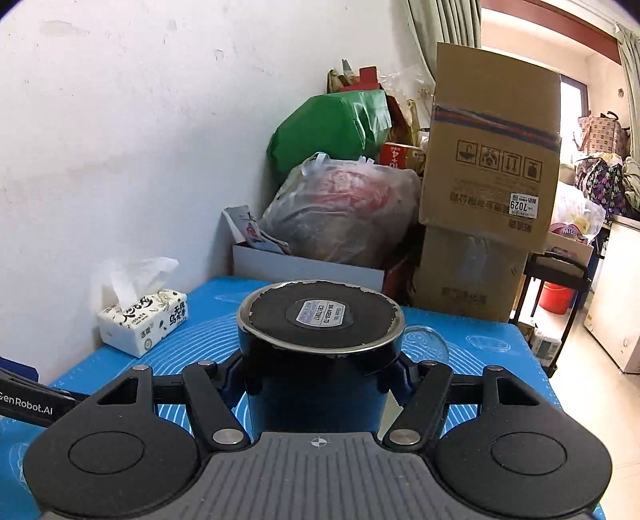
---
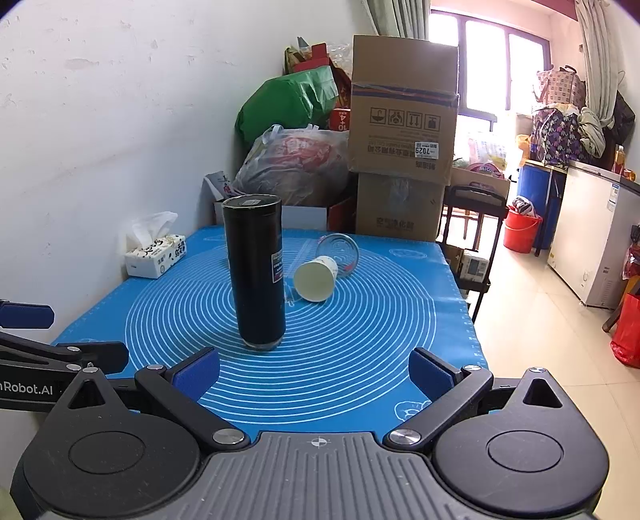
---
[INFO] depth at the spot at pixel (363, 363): 36.2 cm
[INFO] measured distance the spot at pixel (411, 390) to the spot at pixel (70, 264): 58.4 cm
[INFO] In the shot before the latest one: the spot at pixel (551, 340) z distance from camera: 56.9 cm
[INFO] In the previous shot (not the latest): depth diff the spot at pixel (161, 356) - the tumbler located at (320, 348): 27.1 cm
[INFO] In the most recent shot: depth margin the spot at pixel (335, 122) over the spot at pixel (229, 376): 72.6 cm
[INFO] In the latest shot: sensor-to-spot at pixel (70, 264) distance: 39.8 cm
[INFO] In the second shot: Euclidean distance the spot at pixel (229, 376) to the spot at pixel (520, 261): 219.3 cm
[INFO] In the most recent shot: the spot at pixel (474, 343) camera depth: 39.3 cm
